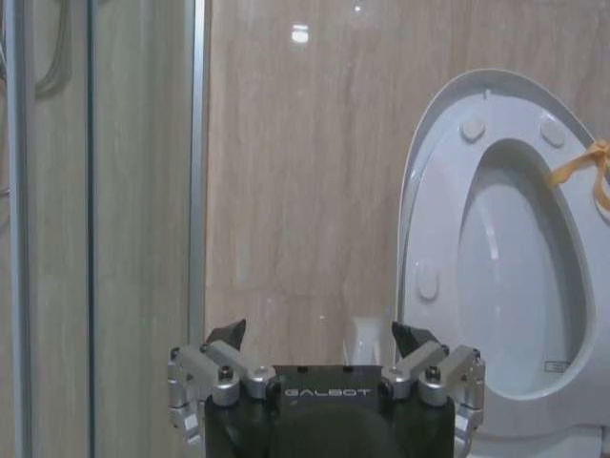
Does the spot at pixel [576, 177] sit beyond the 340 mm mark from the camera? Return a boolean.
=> True
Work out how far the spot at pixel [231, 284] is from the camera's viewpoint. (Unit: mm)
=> 801 mm
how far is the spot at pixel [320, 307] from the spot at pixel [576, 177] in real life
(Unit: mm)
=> 549 mm
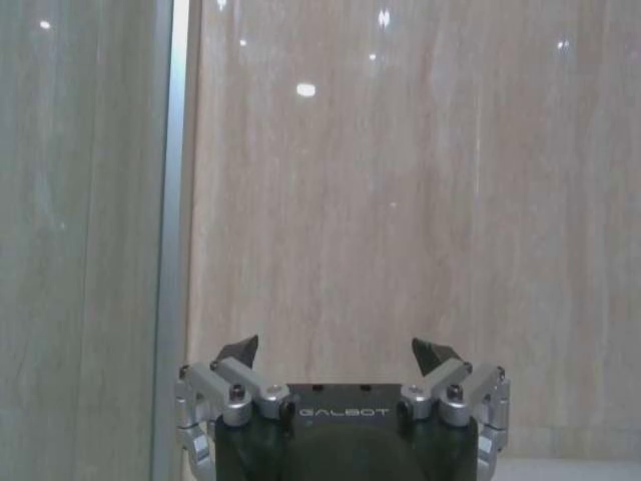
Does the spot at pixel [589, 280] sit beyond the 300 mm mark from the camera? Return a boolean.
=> True
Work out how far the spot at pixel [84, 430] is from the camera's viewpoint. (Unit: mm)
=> 388 mm
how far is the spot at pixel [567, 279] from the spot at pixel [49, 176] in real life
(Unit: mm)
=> 794 mm
